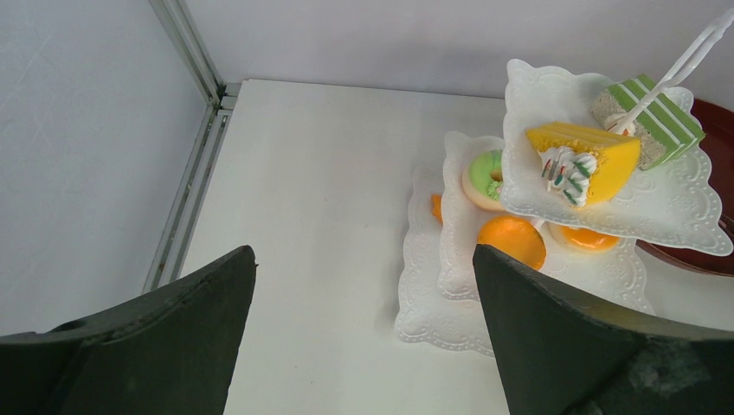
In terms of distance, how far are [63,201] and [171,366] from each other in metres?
0.411

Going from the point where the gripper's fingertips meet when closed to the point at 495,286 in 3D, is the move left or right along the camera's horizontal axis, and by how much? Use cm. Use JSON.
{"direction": "right", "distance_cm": 4.4}

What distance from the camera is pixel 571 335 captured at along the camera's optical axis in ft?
0.258

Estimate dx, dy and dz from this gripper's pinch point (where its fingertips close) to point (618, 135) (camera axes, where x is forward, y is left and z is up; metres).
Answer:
(0.084, -0.159, 0.064)

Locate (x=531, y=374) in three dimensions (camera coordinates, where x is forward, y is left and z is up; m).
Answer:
(0.099, -0.044, -0.044)

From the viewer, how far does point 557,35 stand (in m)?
0.511

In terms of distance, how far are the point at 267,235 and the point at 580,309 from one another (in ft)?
1.554

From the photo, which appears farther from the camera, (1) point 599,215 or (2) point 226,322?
(1) point 599,215

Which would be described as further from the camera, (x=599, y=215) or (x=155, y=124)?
(x=155, y=124)

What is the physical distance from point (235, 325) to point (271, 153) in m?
0.477

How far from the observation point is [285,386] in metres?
0.435

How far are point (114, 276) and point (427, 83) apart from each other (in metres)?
0.533

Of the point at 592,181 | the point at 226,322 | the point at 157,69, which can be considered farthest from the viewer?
the point at 157,69

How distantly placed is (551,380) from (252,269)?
108 mm

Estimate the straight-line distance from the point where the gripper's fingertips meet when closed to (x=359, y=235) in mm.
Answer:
368

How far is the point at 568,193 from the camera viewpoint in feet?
0.794

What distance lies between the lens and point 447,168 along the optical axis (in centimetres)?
39.6

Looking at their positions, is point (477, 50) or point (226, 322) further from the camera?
point (477, 50)

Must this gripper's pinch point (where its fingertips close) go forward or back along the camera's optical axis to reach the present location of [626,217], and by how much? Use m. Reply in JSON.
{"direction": "forward", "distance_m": 0.101}

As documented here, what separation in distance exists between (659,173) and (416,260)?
0.936 feet

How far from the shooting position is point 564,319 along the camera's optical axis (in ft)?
0.268

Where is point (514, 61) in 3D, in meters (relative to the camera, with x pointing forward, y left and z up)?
(0.304, -0.120, 0.121)

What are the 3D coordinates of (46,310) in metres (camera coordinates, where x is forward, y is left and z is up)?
(0.380, 0.332, -0.105)

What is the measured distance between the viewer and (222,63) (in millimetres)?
614

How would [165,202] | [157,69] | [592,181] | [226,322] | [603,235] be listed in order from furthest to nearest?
[165,202] → [157,69] → [603,235] → [592,181] → [226,322]

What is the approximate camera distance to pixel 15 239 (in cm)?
34.0

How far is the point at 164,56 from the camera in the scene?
52.8cm
